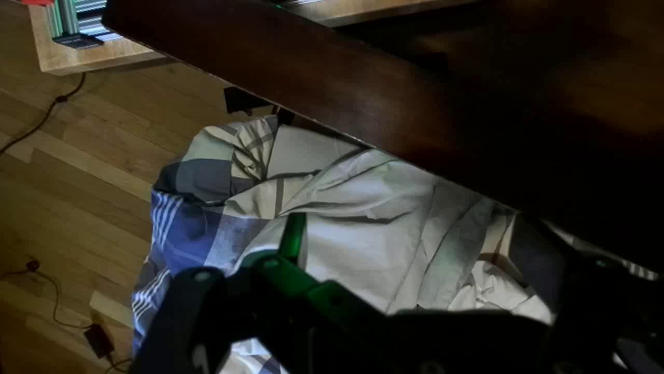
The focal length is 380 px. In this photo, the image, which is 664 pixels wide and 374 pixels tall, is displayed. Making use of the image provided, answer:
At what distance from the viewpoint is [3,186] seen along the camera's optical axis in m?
1.352

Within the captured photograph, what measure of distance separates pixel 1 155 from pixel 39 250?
0.361m

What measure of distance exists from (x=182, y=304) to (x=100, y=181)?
1.413 m

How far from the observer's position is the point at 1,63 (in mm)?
1309

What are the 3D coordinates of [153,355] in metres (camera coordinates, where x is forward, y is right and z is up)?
(0.081, -0.038, -0.035)

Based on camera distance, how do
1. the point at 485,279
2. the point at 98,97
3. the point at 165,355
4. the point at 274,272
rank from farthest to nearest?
the point at 98,97
the point at 485,279
the point at 274,272
the point at 165,355

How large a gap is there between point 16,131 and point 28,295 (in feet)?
1.936

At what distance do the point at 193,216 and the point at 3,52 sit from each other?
1.374m

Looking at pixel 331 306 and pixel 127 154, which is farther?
pixel 127 154

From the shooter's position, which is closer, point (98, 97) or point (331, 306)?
point (331, 306)

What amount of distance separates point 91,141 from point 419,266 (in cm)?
128.8

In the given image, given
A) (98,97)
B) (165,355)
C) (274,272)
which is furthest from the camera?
(98,97)

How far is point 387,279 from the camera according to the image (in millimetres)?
401

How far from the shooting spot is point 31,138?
131.7cm

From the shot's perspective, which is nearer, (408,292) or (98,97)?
(408,292)

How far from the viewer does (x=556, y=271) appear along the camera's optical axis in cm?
12.8

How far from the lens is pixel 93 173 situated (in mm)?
1293

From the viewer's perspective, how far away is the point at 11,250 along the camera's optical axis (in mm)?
1373

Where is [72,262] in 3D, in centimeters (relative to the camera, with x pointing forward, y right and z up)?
(133.8, -91.7, -25.9)

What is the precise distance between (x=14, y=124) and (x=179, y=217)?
128.7 centimetres

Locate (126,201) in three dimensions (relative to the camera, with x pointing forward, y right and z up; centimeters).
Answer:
(128.7, -70.3, -4.2)

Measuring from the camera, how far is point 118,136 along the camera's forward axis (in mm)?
1267

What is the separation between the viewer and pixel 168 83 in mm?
1224
